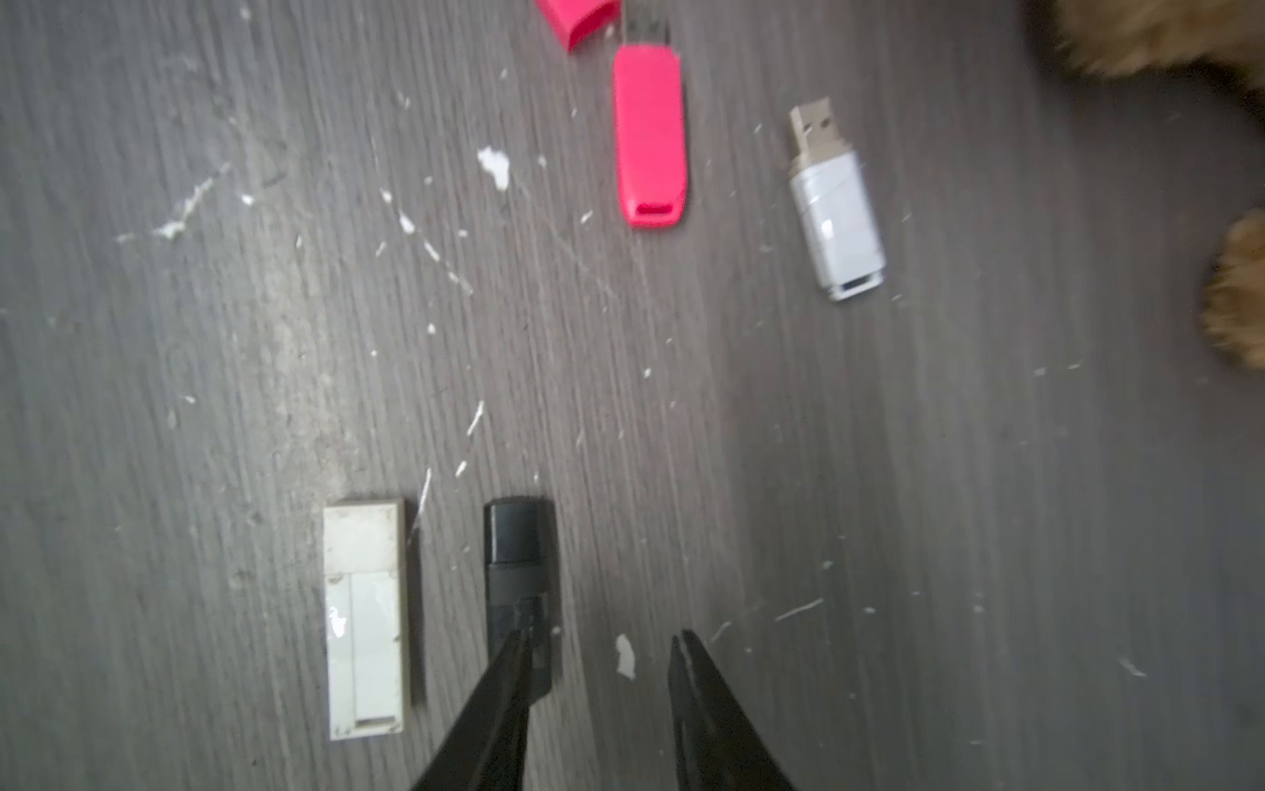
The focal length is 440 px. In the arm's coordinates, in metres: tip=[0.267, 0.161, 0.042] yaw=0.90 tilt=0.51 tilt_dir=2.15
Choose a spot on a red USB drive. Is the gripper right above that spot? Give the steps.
Red USB drive: pixel (652, 171)
Where the gripper would land: (593, 590)
Offset right in the picture ≈ 0.013 m
Offset up in the picture ≈ 0.107 m
Picture right, in the arm's axes = (cos(yaw), sin(yaw)) = (cos(0.90), sin(0.90)) = (0.622, 0.783)
Picture up, in the arm's axes = (-sin(yaw), cos(yaw)) = (-0.783, 0.622)
Move = offset right × picture right + offset up × picture up = 0.013 × (0.622, 0.783) + 0.107 × (-0.783, 0.622) = (-0.076, 0.077) m
Target = tip + move = (0.267, 0.161) + (-0.076, 0.077) = (0.191, 0.238) m
Length of the move = √((-0.076)² + 0.077²) = 0.108 m
Lined up (within 0.02 m)? 0.108 ≥ 0.02, so no
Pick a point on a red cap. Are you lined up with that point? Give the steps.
Red cap: pixel (568, 26)
Where the gripper would land: (593, 590)
Offset right in the picture ≈ -0.008 m
Offset up in the picture ≈ 0.143 m
Picture right, in the arm's axes = (cos(yaw), sin(yaw)) = (cos(0.90), sin(0.90)) = (0.622, 0.783)
Picture up, in the arm's axes = (-sin(yaw), cos(yaw)) = (-0.783, 0.622)
Move = offset right × picture right + offset up × picture up = -0.008 × (0.622, 0.783) + 0.143 × (-0.783, 0.622) = (-0.117, 0.083) m
Target = tip + move = (0.267, 0.161) + (-0.117, 0.083) = (0.150, 0.244) m
Length of the move = √((-0.117)² + 0.083²) = 0.143 m
Lined up (within 0.02 m)? 0.143 ≥ 0.02, so no
